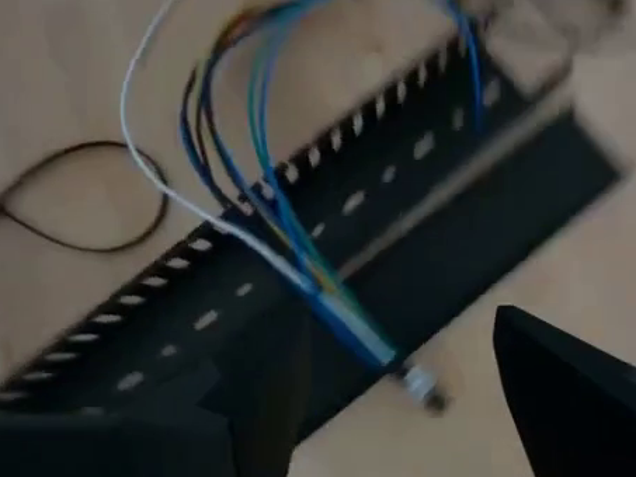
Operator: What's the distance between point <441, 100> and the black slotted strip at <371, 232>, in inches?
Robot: It's about 3.4 inches.
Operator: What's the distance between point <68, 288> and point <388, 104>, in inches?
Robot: It's about 7.8 inches.
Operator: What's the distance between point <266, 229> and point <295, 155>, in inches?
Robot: It's about 1.5 inches.
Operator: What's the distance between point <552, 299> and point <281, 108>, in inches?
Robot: It's about 7.3 inches.
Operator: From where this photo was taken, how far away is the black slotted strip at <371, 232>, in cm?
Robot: About 24.5 centimeters.
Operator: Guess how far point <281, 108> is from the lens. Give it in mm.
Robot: About 262 millimeters from the camera.
